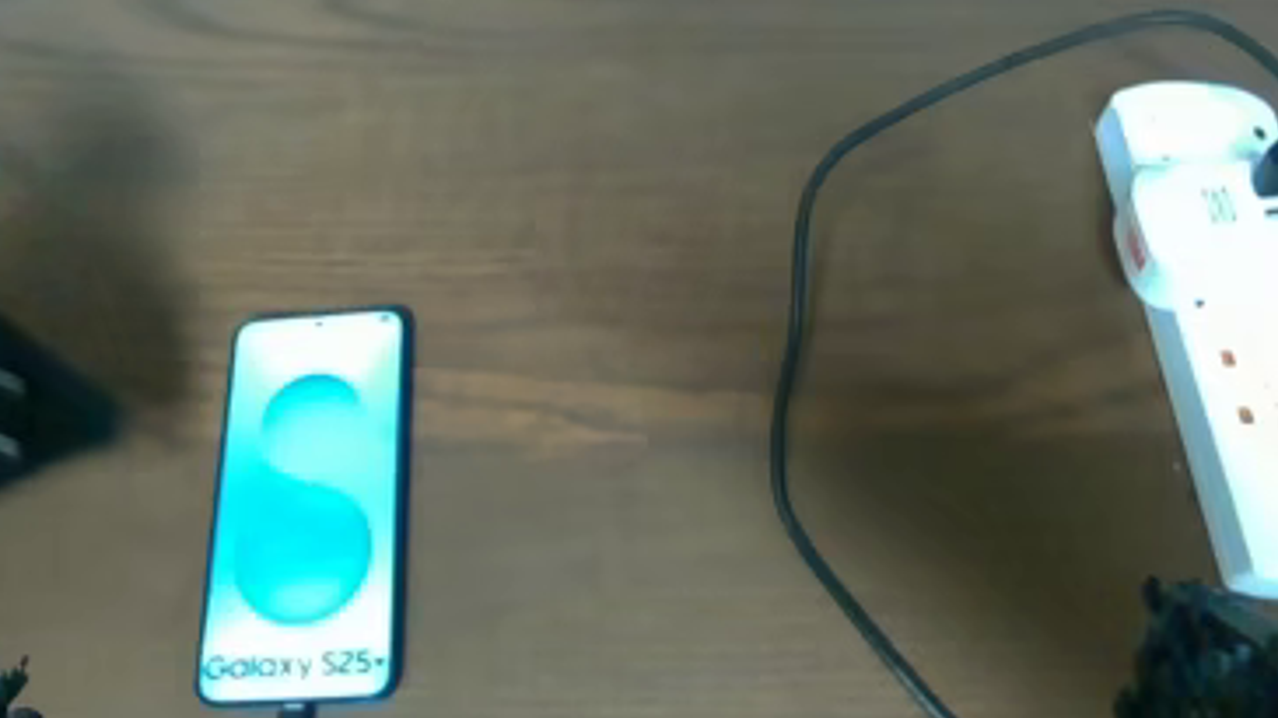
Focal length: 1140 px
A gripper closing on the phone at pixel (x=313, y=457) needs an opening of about 0.076 metres.
